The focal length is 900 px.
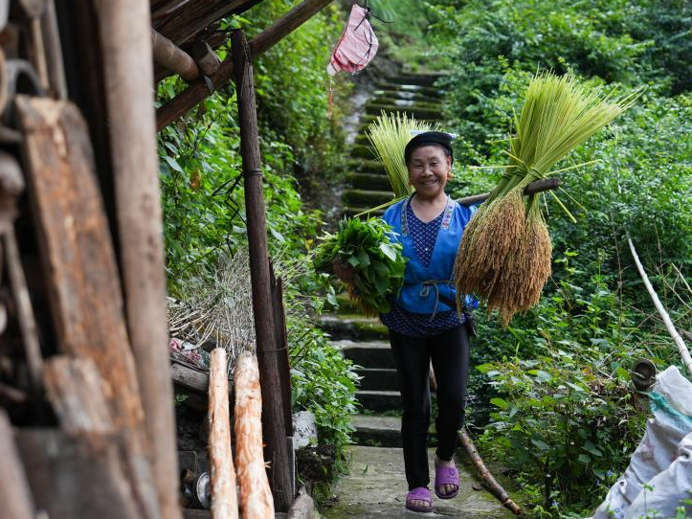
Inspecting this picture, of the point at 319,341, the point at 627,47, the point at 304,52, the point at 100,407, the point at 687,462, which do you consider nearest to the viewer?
the point at 100,407

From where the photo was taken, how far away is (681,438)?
11.7 feet

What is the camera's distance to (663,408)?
3.71 meters

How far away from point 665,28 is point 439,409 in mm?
8888

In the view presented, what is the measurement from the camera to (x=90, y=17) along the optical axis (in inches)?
71.3

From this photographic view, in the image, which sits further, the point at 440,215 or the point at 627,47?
the point at 627,47

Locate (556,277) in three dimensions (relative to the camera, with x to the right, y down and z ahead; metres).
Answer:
(1.64, 0.14, 7.09)

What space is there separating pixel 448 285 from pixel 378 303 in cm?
34

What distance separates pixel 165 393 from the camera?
1.73m

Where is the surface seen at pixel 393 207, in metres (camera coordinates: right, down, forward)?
(0.24, -0.26, 4.56)

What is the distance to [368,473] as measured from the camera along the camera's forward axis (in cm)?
542

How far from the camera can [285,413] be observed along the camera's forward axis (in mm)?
4108

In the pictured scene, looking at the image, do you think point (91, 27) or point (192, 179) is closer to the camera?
point (91, 27)

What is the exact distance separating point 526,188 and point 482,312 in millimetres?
2872

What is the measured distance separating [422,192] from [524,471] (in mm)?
1709

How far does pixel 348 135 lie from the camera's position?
10.3 meters

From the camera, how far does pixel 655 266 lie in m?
6.70

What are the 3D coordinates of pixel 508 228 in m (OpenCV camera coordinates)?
(0.72, -0.14, 3.99)

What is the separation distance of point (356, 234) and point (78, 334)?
2.76m

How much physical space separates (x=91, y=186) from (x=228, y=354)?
298cm

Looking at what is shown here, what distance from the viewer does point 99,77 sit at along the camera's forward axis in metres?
1.83

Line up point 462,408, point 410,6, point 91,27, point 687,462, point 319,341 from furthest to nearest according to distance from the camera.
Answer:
point 410,6
point 319,341
point 462,408
point 687,462
point 91,27

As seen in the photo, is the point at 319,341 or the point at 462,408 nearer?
the point at 462,408
